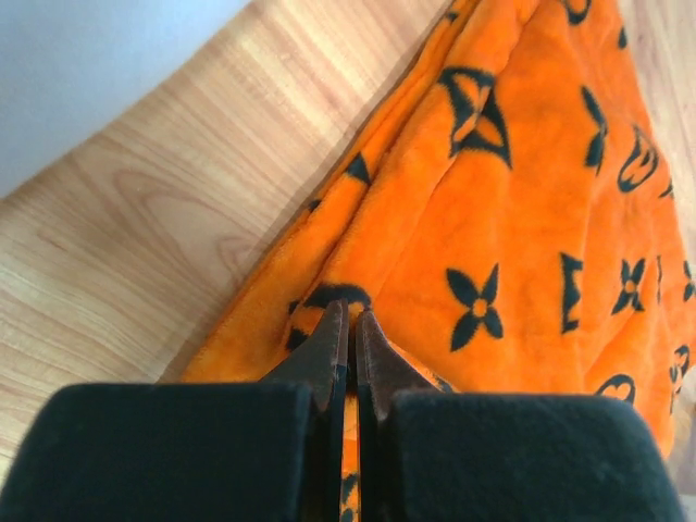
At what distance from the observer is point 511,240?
0.800ft

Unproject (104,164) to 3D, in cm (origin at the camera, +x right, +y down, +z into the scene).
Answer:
(-8.4, -3.4, 14.2)

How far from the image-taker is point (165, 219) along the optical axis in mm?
155

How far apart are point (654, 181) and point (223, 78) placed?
0.36 m

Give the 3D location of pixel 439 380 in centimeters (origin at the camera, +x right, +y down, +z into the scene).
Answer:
(4.3, 5.8, 21.5)

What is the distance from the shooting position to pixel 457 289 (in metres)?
0.22

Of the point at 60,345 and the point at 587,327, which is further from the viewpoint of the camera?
the point at 587,327

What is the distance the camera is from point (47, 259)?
0.13 metres

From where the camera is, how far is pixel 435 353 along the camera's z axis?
0.22m

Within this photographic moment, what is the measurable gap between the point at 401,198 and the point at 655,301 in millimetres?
323

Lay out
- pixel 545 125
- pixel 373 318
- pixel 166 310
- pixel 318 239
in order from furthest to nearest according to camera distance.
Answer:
pixel 545 125
pixel 318 239
pixel 166 310
pixel 373 318

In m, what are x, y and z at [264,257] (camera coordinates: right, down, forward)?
(-0.038, -0.003, 0.180)

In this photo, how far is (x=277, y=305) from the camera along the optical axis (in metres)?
0.17

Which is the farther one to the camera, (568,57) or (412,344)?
(568,57)

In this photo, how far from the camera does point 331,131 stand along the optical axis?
0.637 ft

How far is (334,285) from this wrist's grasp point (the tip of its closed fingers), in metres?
0.03

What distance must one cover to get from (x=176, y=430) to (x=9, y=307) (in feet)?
0.44

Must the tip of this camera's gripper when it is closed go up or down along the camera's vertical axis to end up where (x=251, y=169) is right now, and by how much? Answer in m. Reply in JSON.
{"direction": "up", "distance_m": 0.058}

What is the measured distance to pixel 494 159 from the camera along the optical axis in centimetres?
22.6

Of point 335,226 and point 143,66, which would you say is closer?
point 143,66

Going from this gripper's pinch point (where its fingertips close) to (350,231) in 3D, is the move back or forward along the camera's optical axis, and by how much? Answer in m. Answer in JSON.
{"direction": "forward", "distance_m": 0.034}

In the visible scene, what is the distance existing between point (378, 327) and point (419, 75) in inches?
5.71

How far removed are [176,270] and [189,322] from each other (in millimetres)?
21

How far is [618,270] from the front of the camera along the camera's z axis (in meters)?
0.33

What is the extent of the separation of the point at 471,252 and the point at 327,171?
0.09 metres

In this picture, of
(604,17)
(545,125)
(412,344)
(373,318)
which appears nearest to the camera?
(373,318)

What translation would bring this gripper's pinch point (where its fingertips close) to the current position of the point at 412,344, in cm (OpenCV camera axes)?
(3.0, 2.1, 6.2)
